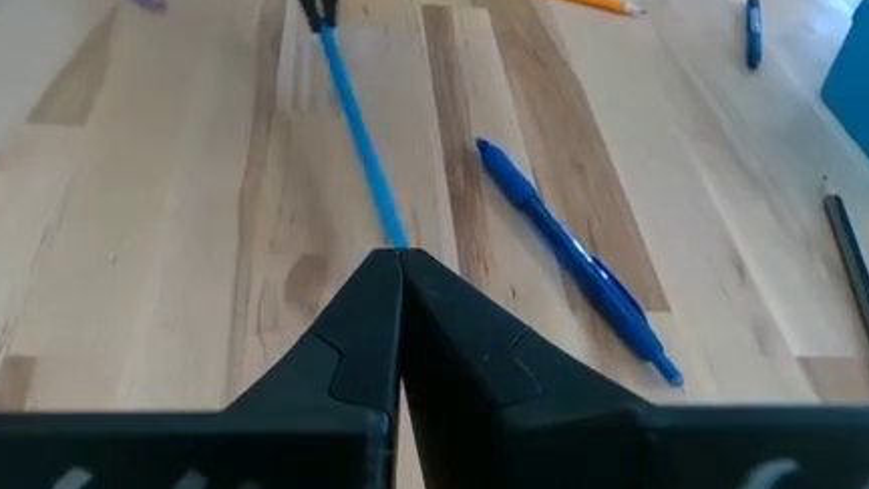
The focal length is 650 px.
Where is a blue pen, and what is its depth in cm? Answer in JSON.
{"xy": [600, 284], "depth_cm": 27.0}
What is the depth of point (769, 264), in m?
0.290
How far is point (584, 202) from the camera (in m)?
0.311
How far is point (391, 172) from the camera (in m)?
0.318
